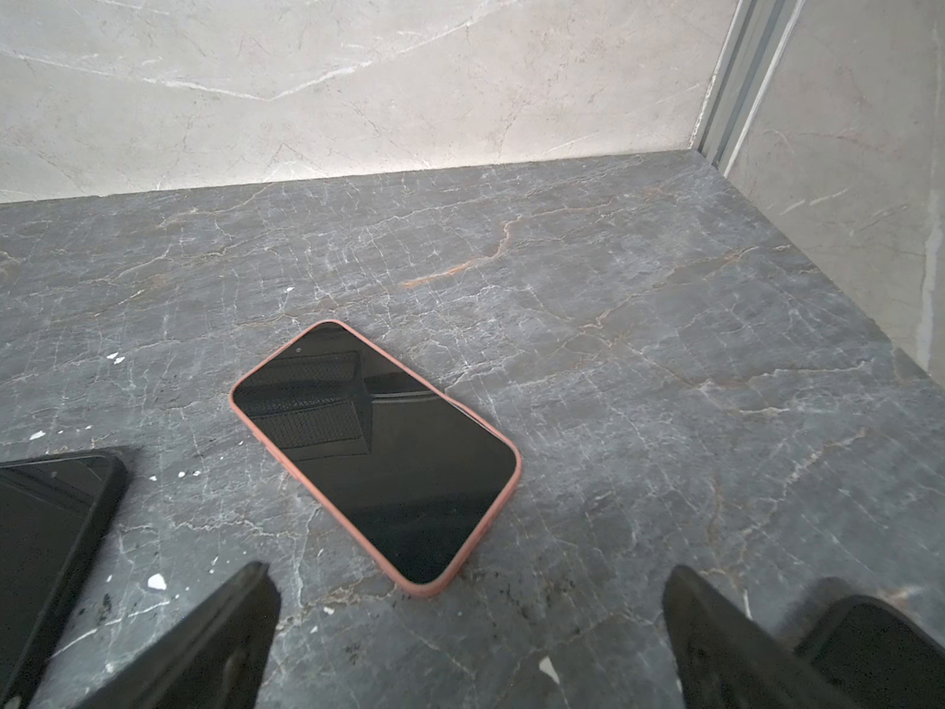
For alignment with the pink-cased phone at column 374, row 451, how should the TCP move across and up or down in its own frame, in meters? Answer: Move the gripper 0.048 meters left and 0.034 meters down.
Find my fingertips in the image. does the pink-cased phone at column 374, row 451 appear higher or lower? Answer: The pink-cased phone at column 374, row 451 is higher in the image.
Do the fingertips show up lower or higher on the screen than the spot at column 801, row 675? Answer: In the 2D image, the fingertips appear higher than the spot at column 801, row 675.
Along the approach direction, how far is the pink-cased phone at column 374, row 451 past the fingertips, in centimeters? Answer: Roughly 8.6 centimeters.
